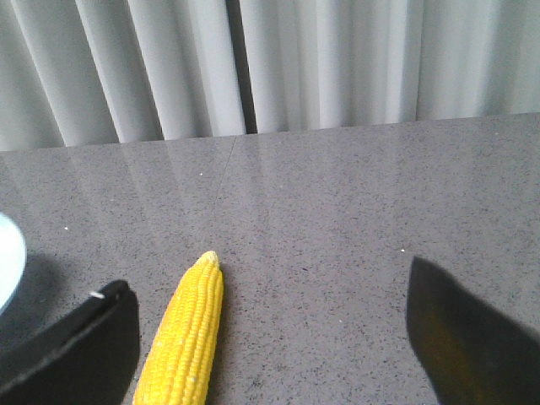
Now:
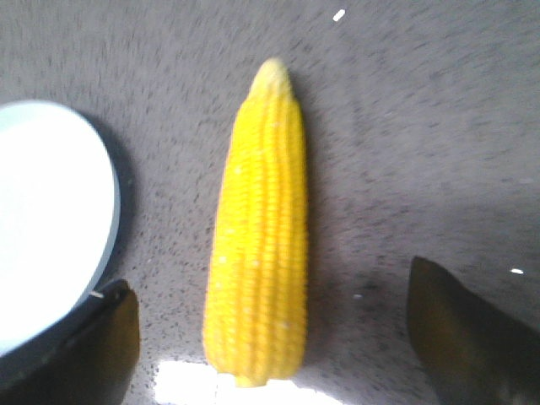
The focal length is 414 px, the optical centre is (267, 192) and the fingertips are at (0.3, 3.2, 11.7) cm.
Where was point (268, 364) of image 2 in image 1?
[178, 400]
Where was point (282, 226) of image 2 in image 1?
[202, 326]
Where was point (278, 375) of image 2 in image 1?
out of view
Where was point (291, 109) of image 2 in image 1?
[218, 272]
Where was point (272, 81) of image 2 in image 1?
[209, 258]
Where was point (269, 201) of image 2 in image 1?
[196, 311]
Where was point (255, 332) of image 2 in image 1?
[173, 381]
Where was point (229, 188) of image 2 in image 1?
[172, 306]
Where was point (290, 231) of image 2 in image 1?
[206, 331]
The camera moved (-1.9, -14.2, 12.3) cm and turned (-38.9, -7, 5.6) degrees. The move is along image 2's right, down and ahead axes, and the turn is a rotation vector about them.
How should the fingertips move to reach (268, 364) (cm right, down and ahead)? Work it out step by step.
In image 1: (178, 400)
Lens distortion: small
With the camera's turn undone = (178, 400) rotated by (38.9, 7, -5.6) degrees = (242, 106)
Disparity in y = 106 − 364 = -258 px
Pixels from centre = 106 − 192 = -86 px
Depth = (focal length × move down − pixels from centre × move ahead) / disparity = (414 × (-14.2) − (-86) × 12.3) / (-258) = (-5878.8 − (-1057.8)) / (-258) = -4821 / (-258) = 18.7 cm
Right of the camera = (x − centre x) × depth / focal length = (268 − 267) × 18.7 / 414 = 0.0 cm
Down from the camera = (y − centre y) × depth / focal length = (364 − 192) × 18.7 / 414 = 7.8 cm
From the fingertips = (right, down, depth) − fingertips = (0.0, 7.8, 18.7) − (0.3, 3.2, 11.7) = (-0.3, 4.6, 7.0) cm
Between the fingers? no
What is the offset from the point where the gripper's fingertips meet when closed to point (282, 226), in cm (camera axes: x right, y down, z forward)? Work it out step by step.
In image 1: (202, 326)
Lens distortion: small
With the camera's turn undone = (202, 326) rotated by (38.9, 7, -5.6) degrees = (253, 37)
Disparity in y = 37 − 226 = -189 px
Pixels from centre = 37 − 192 = -155 px
Depth = (focal length × move down − pixels from centre × move ahead) / disparity = (414 × (-14.2) − (-155) × 12.3) / (-189) = (-5878.8 − (-1906.5)) / (-189) = -3972.3 / (-189) = 21.0 cm
Right of the camera = (x − centre x) × depth / focal length = (282 − 267) × 21.0 / 414 = 0.8 cm
Down from the camera = (y − centre y) × depth / focal length = (226 − 192) × 21.0 / 414 = 1.7 cm
From the fingertips = (right, down, depth) − fingertips = (0.8, 1.7, 21.0) − (0.3, 3.2, 11.7) = (0.5, -1.5, 9.3) cm
Between the fingers? no
